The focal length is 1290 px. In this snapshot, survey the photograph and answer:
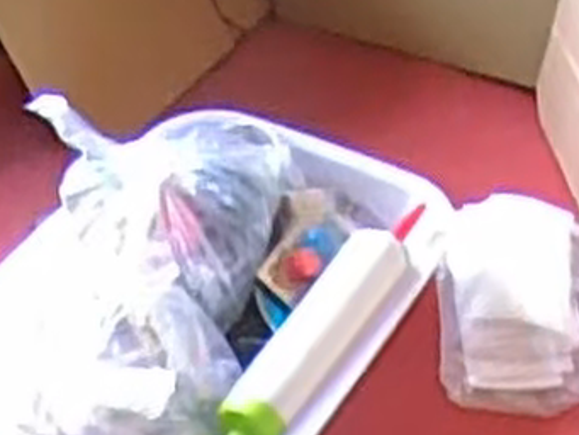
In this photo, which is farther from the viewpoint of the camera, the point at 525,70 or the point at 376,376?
the point at 525,70

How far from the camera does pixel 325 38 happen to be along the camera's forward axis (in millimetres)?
1087

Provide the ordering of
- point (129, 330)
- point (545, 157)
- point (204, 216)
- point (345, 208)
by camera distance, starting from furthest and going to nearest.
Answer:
point (545, 157) → point (345, 208) → point (204, 216) → point (129, 330)

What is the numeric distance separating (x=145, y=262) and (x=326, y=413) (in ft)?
0.45

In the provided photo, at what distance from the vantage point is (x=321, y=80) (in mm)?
1046

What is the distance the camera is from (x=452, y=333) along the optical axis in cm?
80.2

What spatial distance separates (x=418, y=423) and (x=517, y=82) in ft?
1.18

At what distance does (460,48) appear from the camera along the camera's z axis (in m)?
1.02

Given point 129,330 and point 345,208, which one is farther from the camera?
point 345,208

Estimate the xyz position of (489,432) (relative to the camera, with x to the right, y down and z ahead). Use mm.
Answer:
(116, 124, 748)

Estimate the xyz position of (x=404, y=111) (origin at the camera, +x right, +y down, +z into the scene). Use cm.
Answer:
(9.0, -8.3, 100.6)

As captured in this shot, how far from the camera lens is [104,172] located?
758 millimetres

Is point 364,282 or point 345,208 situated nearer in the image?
point 364,282

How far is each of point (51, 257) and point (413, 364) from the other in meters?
0.22

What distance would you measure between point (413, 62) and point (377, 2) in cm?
5.7

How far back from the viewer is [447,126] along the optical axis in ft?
3.25

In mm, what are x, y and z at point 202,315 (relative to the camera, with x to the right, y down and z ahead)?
(-49, 55, 723)

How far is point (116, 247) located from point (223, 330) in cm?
7.8

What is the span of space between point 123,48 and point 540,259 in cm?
37.7

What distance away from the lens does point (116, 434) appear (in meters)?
0.65

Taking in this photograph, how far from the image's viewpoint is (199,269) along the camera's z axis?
28.94 inches

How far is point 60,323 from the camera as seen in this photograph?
28.00 inches

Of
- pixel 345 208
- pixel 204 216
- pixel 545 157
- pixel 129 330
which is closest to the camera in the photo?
pixel 129 330
